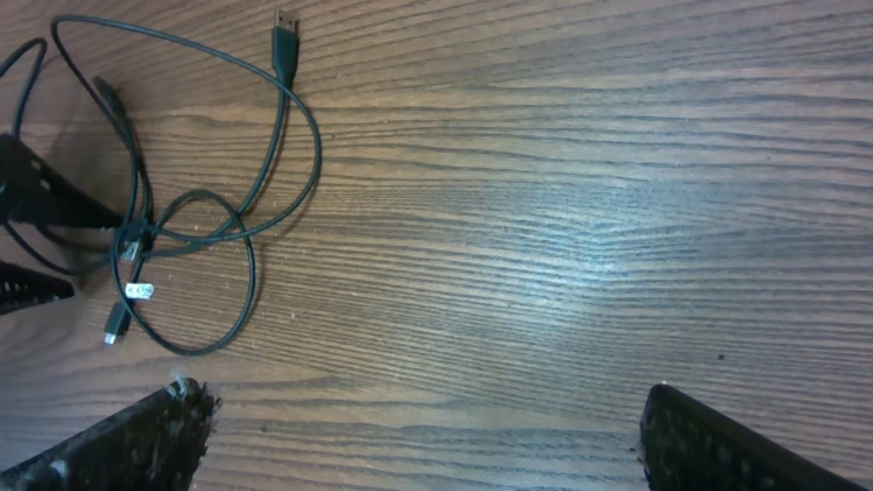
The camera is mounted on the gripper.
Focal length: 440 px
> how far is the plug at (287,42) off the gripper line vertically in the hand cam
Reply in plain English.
To bring the jaws onto the plug at (287,42) vertically in the wrist view, the gripper should travel 0.071 metres up.
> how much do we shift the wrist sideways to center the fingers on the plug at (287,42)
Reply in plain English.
For the fingers to line up with the plug at (287,42), the hand should shift 0.092 metres left.
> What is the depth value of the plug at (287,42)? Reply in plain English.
From where the picture was taken, the plug at (287,42) is about 0.274 metres away.
